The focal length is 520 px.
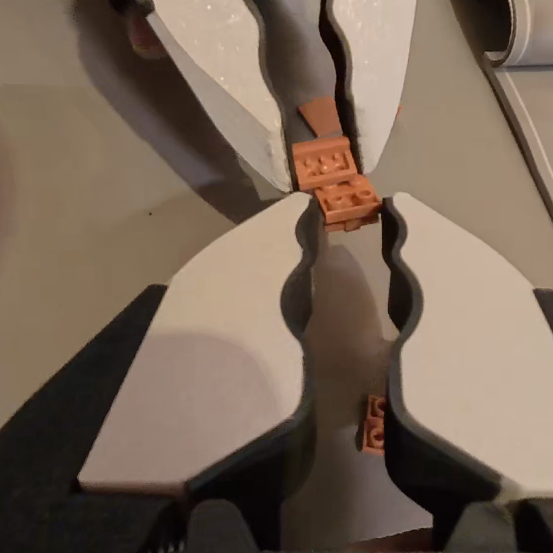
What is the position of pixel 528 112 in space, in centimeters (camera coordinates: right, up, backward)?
(11.3, 7.3, -21.1)

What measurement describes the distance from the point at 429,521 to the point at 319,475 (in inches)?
1.36

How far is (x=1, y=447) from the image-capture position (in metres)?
0.074

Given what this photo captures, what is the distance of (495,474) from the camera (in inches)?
2.49

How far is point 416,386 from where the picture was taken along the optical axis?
7.5 centimetres

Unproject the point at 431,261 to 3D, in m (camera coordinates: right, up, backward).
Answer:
(0.031, 0.003, -0.098)

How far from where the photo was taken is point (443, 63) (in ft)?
0.742

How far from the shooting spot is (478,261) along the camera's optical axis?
0.318 ft

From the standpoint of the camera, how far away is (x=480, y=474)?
6.4 centimetres

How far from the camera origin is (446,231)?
10.5 cm

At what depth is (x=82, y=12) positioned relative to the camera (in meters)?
0.219

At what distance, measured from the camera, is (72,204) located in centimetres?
18.4

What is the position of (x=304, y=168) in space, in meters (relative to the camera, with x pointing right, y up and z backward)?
(0.009, 0.031, -0.143)
